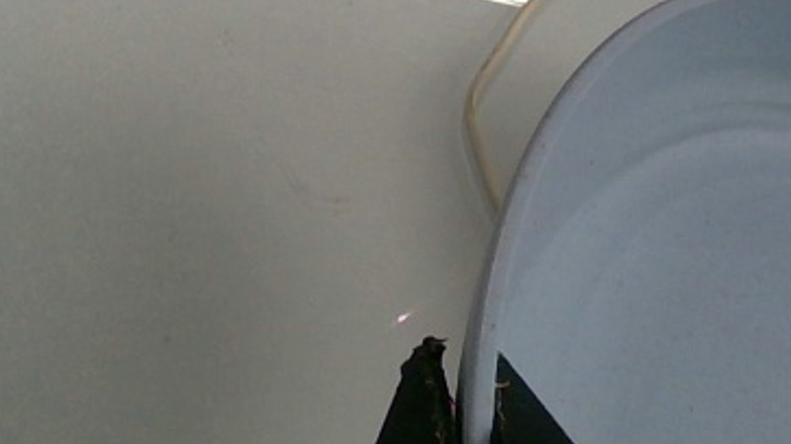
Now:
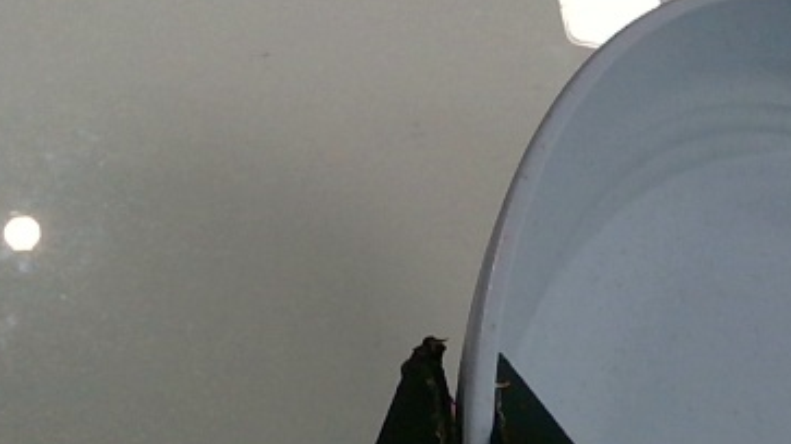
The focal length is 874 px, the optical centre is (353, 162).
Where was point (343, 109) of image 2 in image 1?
[158, 15]
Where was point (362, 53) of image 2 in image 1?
out of view
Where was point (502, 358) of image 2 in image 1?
on the gripper
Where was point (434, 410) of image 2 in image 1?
on the gripper
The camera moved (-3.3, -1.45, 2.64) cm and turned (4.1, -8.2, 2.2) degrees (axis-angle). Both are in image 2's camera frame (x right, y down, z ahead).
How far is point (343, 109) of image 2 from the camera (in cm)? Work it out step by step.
In image 1: (158, 15)
Lens distortion: small
With the camera's turn undone = (158, 15) rotated by (-4.1, 8.2, -2.2) degrees = (283, 86)
Shift in x = 283 - 343 = -60 px
Pixels from centre = 283 - 353 = -70 px
Depth = (focal length · move right - pixels from centre · move ahead) / shift = (874 · (-3.3) - (-70) · 2.64) / (-60) = (-2884.2 - (-184.8)) / (-60) = -2699.4 / (-60) = 45.0 cm
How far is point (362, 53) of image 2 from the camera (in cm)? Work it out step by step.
In image 1: out of view, so can't triangulate
Estimated depth ≈ 48.3 cm
